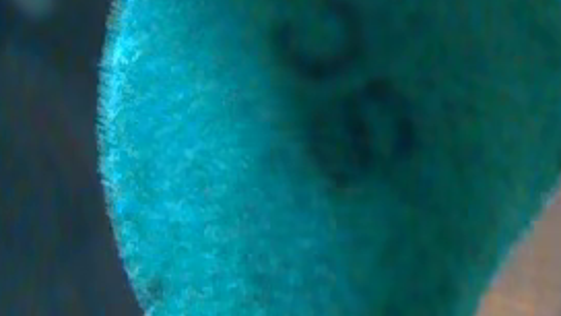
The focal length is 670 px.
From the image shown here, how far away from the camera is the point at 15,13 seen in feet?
1.000

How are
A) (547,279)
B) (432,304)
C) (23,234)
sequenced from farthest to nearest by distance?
(23,234) → (547,279) → (432,304)

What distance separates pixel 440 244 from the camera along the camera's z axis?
65 mm

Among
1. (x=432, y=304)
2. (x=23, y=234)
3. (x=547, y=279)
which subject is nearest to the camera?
(x=432, y=304)

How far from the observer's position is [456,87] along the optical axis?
6.7 cm

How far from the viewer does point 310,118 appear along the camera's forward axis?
6.7 cm

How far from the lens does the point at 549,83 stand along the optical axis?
0.070 metres

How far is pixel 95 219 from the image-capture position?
266 mm

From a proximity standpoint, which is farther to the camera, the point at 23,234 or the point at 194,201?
the point at 23,234

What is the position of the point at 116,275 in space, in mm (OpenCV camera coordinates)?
(-61, 44, 258)

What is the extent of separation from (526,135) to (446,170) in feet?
0.035

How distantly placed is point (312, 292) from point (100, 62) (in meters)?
0.243

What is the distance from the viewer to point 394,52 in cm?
6.6

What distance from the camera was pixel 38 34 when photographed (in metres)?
0.300

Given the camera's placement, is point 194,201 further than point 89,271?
No

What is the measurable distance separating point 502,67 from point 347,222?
2.3 cm

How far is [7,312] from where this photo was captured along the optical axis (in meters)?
0.257

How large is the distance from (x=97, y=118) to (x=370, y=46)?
0.230 m

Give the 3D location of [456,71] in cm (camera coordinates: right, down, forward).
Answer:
(1.8, -0.9, 6.7)

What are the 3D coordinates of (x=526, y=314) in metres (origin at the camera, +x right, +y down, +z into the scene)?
(0.090, 0.057, 0.236)

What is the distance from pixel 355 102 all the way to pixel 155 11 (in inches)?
0.92

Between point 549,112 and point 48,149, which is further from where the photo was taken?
point 48,149
